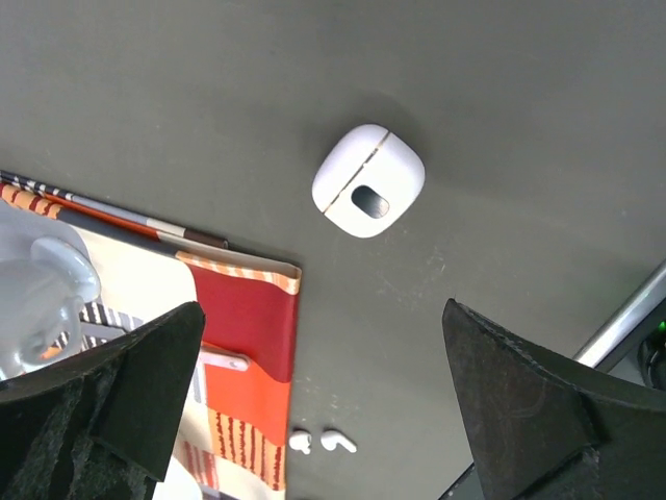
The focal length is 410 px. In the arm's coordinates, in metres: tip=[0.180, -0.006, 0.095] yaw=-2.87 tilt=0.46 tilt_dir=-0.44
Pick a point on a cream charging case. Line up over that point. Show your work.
Cream charging case: pixel (368, 181)
Going straight down, the gripper lands at: (370, 228)
Error right in the image ≈ -0.002 m
Error up in the image ≈ 0.025 m
Image right, in the arm's axes = (cos(yaw), sin(yaw)) = (cos(-2.87), sin(-2.87)) = (-0.963, -0.268)
Image up, in the arm's axes = (-sin(yaw), cos(yaw)) = (0.268, -0.963)
Move = error right × image right + error up × image up = -0.002 × (-0.963, -0.268) + 0.025 × (0.268, -0.963) = (0.009, -0.024) m
Target = tip + move = (0.180, -0.006) + (0.009, -0.024) = (0.189, -0.030) m
Length of the move = √(0.009² + (-0.024)²) = 0.026 m
Lined up to begin with (within 0.02 m)? 0.026 ≥ 0.02, so no
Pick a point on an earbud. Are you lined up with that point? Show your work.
Earbud: pixel (331, 438)
Going straight down, the gripper lands at: (370, 228)
Error right in the image ≈ -0.025 m
Error up in the image ≈ -0.217 m
Image right, in the arm's axes = (cos(yaw), sin(yaw)) = (cos(-2.87), sin(-2.87)) = (-0.963, -0.268)
Image up, in the arm's axes = (-sin(yaw), cos(yaw)) = (0.268, -0.963)
Move = error right × image right + error up × image up = -0.025 × (-0.963, -0.268) + (-0.217) × (0.268, -0.963) = (-0.034, 0.216) m
Target = tip + move = (0.180, -0.006) + (-0.034, 0.216) = (0.146, 0.210) m
Length of the move = √((-0.034)² + 0.216²) = 0.219 m
Lined up (within 0.02 m)? 0.219 ≥ 0.02, so no
